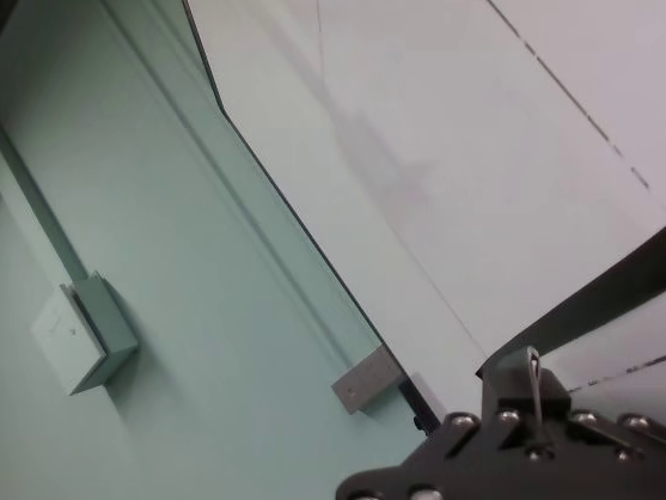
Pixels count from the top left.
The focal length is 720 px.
Of the spot at <654, 17> and the spot at <32, 50>, the one farther from the camera is the spot at <32, 50>.
Along the camera's viewing axis, the spot at <8, 412> is 2.50 m out.
The spot at <23, 385> is at a depth of 2.43 m.
The actual distance between the spot at <32, 50> and the spot at <665, 86> is close to 2.27 m.
The real-world distance between the spot at <134, 28> and the spot at <140, 414> is approximately 1.07 m.
The spot at <134, 28> appears at a camera distance of 1.92 m.
The photo places the spot at <140, 414> at a depth of 2.10 m.
The actual distance between the spot at <8, 412> and the spot at <23, 385> is close to 0.14 m.
